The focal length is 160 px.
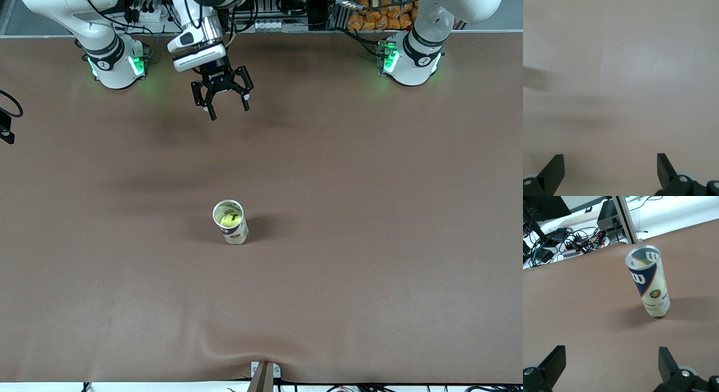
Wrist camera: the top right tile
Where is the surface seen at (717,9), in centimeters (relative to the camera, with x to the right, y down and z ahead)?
(35.4, -32.6, 57.5)

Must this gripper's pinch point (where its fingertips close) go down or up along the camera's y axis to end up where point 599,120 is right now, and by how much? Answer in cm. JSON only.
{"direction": "down", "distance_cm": 3.0}

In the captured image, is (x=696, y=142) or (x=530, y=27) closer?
(x=530, y=27)

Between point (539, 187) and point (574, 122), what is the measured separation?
53.4cm

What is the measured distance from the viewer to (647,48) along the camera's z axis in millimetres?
590

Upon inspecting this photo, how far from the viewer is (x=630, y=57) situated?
1.946 feet

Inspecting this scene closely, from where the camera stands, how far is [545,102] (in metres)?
0.611

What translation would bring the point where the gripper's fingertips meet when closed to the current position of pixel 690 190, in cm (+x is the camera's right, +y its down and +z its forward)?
(5.3, -0.3, -6.7)

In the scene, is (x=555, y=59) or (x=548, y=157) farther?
(x=548, y=157)

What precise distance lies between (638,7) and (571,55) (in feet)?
0.989

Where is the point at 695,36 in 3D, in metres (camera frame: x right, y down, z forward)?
(0.276, -0.229, 0.585)

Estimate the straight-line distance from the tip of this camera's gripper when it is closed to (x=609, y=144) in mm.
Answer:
488

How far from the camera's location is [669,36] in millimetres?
585

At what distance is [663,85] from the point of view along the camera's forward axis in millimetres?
607

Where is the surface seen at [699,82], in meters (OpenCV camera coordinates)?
(0.302, -0.059, 0.607)

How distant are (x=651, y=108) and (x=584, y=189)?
441 mm

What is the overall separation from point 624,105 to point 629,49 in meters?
0.209

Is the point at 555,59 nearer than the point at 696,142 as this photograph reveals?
Yes

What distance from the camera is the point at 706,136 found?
24.92 inches

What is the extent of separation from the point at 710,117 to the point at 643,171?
34.9cm

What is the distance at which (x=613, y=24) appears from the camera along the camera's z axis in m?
0.578

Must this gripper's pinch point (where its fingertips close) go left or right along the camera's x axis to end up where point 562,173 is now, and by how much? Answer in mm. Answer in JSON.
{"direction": "left", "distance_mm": 50}

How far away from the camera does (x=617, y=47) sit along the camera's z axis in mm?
588

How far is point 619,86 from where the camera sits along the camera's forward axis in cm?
60.6

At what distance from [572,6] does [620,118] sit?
0.451m
